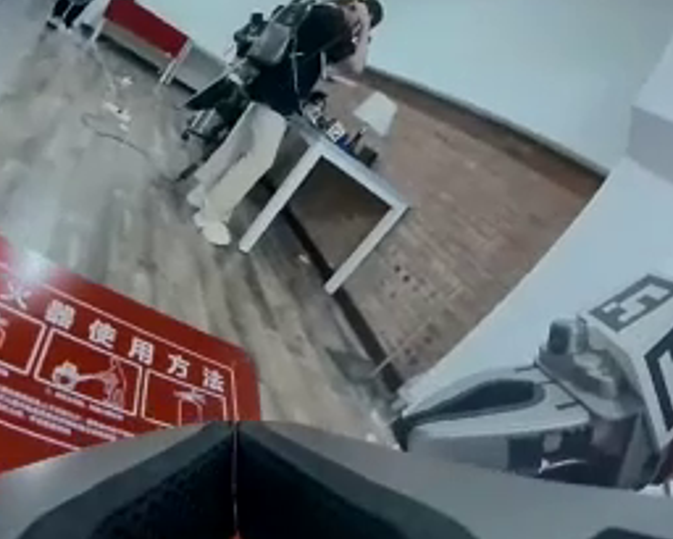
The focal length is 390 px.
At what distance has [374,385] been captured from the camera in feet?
6.57

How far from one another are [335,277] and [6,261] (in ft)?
7.77

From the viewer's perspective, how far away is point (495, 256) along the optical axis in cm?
200.7

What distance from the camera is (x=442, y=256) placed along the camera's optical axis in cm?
220.9

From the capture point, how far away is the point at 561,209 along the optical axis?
1845mm

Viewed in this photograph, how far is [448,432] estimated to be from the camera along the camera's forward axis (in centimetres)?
23.1

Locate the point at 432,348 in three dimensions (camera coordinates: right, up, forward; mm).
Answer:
(484, -394, 2051)

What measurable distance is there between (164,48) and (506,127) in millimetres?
4632

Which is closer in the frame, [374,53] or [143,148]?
[143,148]

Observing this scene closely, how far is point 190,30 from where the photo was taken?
15.927ft

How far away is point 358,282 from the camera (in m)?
2.54

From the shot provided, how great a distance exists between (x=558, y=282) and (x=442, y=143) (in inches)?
48.51

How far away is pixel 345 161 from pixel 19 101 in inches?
70.82

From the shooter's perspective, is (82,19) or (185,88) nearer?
(82,19)

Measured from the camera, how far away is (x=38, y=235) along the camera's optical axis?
3.371 ft

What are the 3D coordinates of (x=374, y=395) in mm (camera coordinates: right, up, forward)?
(192, -599, 1922)

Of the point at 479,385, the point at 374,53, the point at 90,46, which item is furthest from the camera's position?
the point at 90,46

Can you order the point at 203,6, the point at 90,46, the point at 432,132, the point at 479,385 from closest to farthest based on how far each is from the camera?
the point at 479,385
the point at 432,132
the point at 90,46
the point at 203,6

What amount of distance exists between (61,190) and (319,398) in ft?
4.34

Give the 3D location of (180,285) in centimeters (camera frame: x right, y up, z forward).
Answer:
(-59.4, -6.9, 145.3)

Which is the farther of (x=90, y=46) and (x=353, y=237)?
(x=90, y=46)

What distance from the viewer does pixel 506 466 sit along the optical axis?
222mm

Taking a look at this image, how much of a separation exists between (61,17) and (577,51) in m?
5.24
